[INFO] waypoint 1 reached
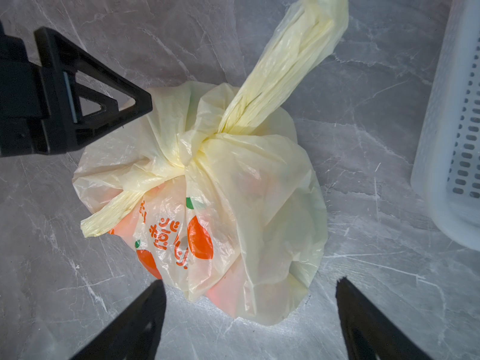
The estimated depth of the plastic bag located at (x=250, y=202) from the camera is 16 cm.
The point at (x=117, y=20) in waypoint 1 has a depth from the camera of 35 cm.
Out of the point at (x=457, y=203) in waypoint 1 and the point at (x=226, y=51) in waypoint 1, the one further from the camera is the point at (x=226, y=51) in waypoint 1.
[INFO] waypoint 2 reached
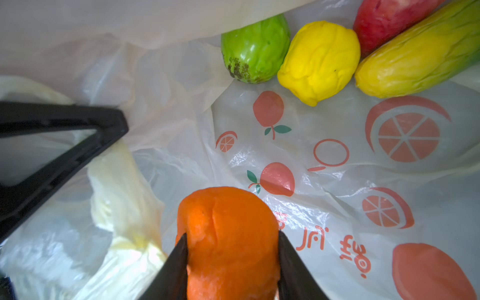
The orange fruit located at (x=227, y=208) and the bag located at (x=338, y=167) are 16 cm apart.
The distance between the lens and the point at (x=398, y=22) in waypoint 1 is 24 cm.
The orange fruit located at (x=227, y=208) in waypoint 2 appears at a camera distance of 8 cm.
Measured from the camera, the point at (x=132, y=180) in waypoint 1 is 21 cm away.
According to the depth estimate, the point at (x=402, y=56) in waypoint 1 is 23 cm from the camera.
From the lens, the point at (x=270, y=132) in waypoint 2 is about 23 cm away.
